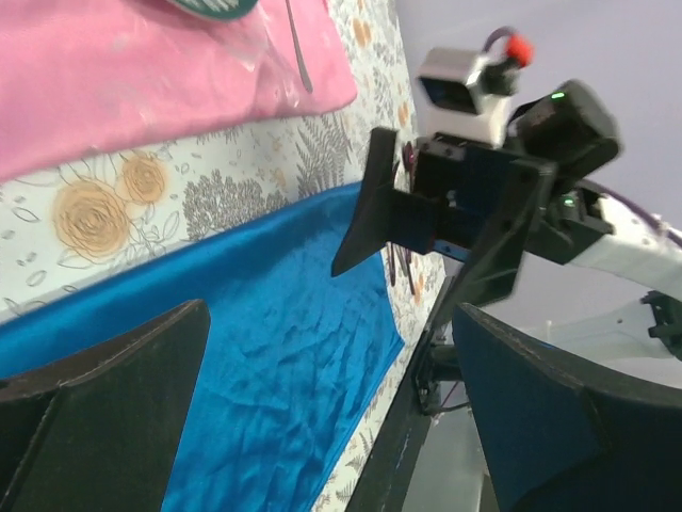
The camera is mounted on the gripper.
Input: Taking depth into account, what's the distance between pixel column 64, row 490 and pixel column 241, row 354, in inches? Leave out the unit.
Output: 8.8
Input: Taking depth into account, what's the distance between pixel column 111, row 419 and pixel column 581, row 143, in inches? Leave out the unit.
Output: 13.8
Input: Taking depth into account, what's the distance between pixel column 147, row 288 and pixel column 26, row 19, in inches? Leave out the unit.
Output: 5.3
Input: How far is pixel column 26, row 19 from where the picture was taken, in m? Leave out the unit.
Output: 0.181
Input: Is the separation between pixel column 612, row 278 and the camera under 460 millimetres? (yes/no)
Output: no
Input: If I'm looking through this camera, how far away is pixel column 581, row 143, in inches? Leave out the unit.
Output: 12.4
